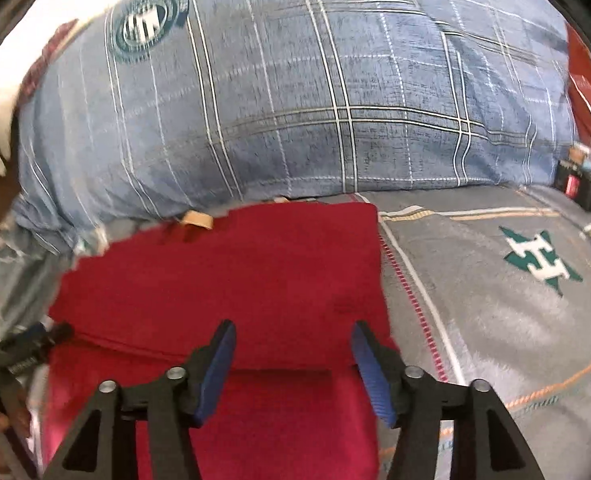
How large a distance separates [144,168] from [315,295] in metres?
0.307

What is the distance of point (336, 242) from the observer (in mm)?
193

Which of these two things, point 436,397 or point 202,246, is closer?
point 436,397

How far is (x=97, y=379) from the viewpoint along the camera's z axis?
0.481 feet

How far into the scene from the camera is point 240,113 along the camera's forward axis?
267 millimetres

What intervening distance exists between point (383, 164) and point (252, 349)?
0.815 feet

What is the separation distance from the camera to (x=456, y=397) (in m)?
0.059

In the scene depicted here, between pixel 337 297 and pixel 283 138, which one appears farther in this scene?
pixel 283 138

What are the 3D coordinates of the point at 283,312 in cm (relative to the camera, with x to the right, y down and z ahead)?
(-0.7, 4.6, 15.3)

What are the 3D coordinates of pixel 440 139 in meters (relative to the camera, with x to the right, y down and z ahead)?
(0.177, -0.127, 0.246)

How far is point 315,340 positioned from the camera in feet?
0.446

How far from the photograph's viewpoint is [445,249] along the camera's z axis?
0.187m

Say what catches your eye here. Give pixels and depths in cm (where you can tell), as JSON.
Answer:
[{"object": "pillow", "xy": [287, 105], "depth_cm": 26.0}, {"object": "red bag", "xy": [583, 76]}, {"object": "patterned grey sheet", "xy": [507, 307]}]

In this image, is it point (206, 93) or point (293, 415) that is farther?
point (206, 93)

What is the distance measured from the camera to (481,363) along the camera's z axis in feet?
0.368

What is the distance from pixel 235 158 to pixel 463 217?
27.5cm

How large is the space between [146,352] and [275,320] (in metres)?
0.113

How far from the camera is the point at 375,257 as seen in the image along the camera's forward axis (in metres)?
0.174
